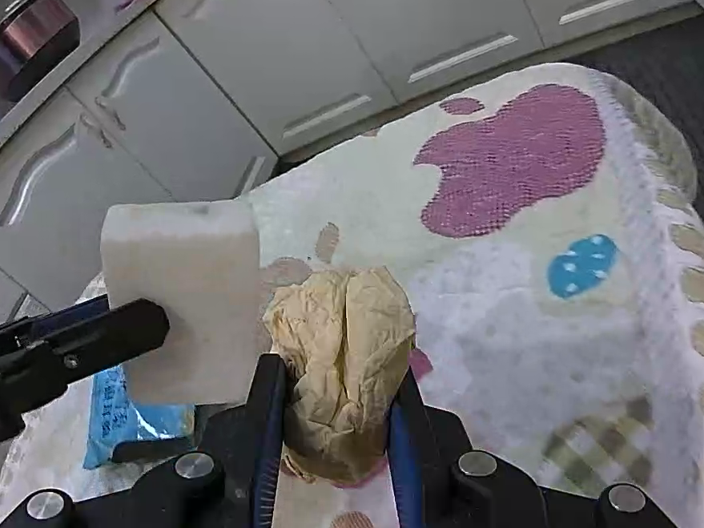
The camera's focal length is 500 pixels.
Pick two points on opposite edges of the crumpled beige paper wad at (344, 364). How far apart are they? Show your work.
Real size ≈ 5.1 cm
Edges: (331, 269), (361, 479)
Size in pixels = √((361 - 331)² + (479 - 269)²) = 212 px
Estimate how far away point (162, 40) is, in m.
1.309
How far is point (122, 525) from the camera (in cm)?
6.3
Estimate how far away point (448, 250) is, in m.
0.255
